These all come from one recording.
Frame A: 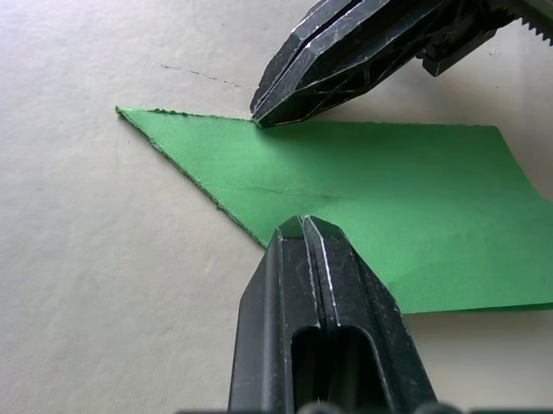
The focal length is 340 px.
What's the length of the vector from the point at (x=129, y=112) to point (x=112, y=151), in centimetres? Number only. 1.6
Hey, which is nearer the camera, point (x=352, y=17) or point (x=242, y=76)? point (x=352, y=17)
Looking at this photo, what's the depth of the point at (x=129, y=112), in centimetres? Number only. 11.7
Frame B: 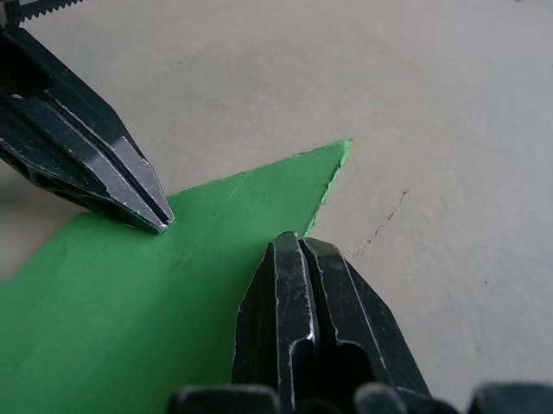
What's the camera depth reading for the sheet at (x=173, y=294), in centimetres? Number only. 10.1
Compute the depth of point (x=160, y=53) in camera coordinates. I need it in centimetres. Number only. 17.2
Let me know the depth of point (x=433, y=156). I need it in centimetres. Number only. 12.1
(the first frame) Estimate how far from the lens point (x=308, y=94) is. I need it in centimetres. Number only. 11.2
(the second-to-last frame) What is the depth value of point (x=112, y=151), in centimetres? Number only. 11.0
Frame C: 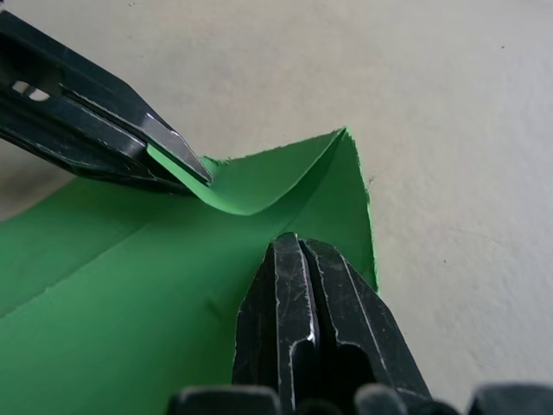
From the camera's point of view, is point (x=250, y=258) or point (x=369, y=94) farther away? point (x=369, y=94)
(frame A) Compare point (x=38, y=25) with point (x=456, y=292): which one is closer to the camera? point (x=456, y=292)
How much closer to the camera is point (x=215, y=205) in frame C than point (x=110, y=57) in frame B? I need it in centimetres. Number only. 6.1
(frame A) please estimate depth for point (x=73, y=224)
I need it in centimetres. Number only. 9.8
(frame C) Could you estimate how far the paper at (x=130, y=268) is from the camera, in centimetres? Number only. 10.8
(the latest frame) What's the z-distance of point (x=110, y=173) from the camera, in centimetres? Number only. 10.5
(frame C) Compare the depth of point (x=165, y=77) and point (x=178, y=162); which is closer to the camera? point (x=178, y=162)
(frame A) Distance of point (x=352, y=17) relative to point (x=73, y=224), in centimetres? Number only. 10.1
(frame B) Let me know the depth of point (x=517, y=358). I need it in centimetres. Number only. 8.5
